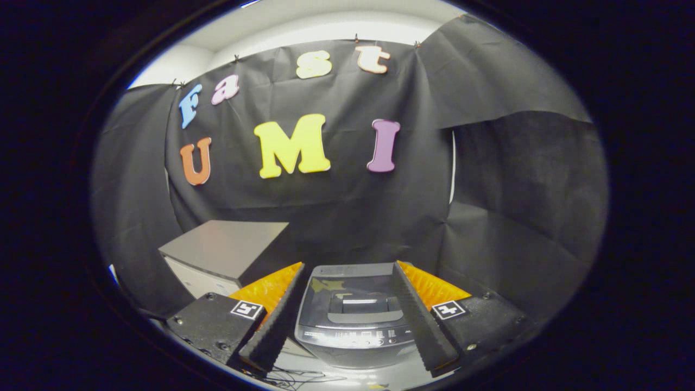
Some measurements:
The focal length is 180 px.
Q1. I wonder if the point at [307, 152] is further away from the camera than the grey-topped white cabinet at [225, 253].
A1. Yes.

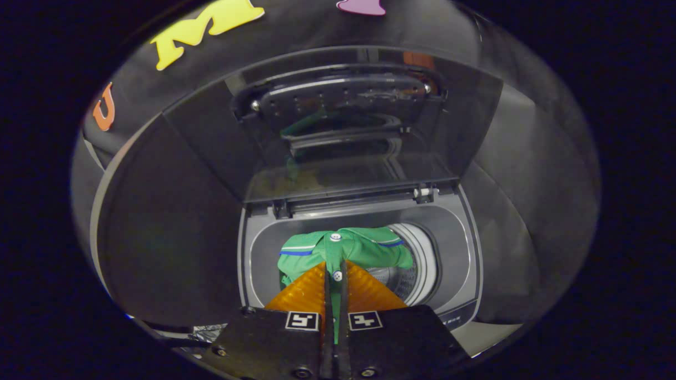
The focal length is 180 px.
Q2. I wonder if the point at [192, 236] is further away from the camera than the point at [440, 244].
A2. No.

